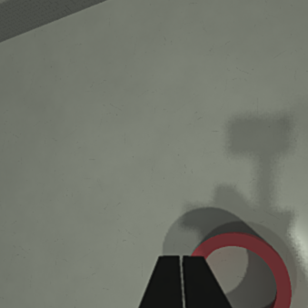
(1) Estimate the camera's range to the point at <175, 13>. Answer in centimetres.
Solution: Around 39.5 centimetres.
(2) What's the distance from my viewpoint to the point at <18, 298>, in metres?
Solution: Its depth is about 0.410 metres.
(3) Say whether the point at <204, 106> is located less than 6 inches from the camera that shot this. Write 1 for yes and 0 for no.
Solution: 0
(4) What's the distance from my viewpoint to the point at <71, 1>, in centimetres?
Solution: Close to 64.7 centimetres.
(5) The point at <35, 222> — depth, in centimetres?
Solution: It's 41.9 centimetres away.
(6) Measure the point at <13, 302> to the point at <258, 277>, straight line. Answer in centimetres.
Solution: They're about 30.9 centimetres apart.
